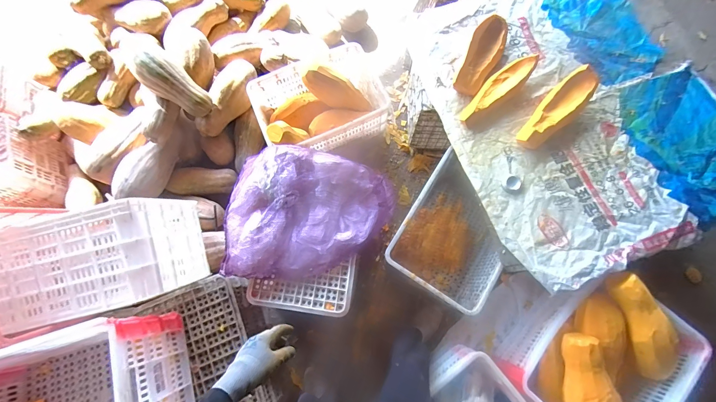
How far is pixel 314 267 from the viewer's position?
3.206ft

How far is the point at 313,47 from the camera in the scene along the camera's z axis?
4.563ft

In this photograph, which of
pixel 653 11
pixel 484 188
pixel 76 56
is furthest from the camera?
pixel 76 56

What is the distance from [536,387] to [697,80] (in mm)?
1179

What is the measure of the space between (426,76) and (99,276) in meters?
1.184

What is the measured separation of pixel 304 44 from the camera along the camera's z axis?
1.383m

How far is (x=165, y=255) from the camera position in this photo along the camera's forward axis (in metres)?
0.869

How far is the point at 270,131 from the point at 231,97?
1.128ft

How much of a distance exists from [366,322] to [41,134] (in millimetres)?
1543

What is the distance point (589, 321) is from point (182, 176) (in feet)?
5.044

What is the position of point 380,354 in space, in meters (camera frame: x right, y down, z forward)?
(0.090, 0.607, 1.199)

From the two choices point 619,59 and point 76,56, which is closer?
point 619,59

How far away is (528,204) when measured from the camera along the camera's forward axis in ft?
3.168

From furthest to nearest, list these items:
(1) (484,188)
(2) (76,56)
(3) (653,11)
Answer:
(2) (76,56) → (3) (653,11) → (1) (484,188)

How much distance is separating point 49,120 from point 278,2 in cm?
115.7

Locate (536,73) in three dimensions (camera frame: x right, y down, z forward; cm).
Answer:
(65.0, -46.4, 110.8)

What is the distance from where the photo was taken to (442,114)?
106.5 centimetres

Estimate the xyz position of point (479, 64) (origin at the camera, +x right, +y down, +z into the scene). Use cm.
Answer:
(41.6, -46.8, 104.4)

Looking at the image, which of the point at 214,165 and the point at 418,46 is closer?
the point at 418,46

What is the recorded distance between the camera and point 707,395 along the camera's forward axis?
1.191 m

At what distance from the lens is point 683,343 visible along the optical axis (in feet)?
3.055

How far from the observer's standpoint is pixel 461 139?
1.048 m

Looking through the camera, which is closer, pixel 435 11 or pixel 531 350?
pixel 531 350
